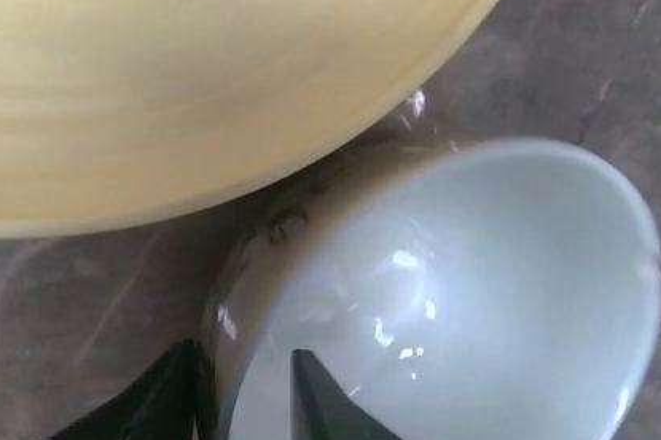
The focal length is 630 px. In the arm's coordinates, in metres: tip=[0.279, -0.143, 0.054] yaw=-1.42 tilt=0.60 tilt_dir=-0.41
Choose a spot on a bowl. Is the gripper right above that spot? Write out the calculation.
Bowl: pixel (462, 297)
Going straight down, the gripper lands at: (201, 292)
Offset right in the image ≈ 0.067 m
Offset up in the image ≈ 0.004 m
Image right, in the arm's axes = (cos(yaw), sin(yaw)) = (cos(-1.42), sin(-1.42)) = (0.150, -0.989)
Image up, in the arm's axes = (-sin(yaw), cos(yaw)) = (0.989, 0.150)
Move = offset right × image right + offset up × image up = 0.067 × (0.150, -0.989) + 0.004 × (0.989, 0.150) = (0.014, -0.066) m
Goal = tip + move = (0.279, -0.143) + (0.014, -0.066) = (0.293, -0.209) m
Length of the move = √(0.014² + (-0.066)²) = 0.067 m
Lined up (within 0.02 m)? 0.067 ≥ 0.02, so no
